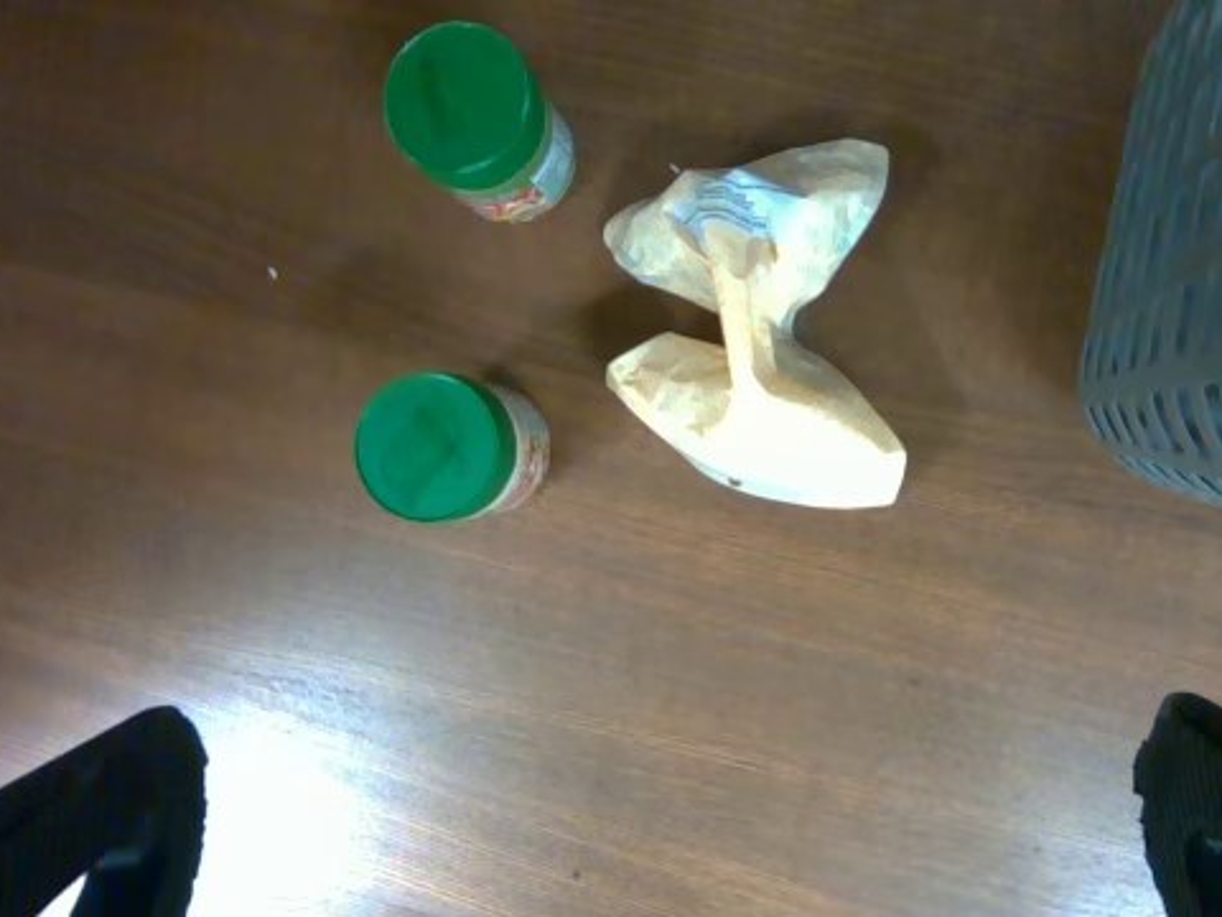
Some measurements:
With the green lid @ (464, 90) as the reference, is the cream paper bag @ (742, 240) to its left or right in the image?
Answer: Right.
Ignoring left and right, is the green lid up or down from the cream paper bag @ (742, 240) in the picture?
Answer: Up.
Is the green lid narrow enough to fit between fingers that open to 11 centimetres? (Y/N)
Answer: Y.
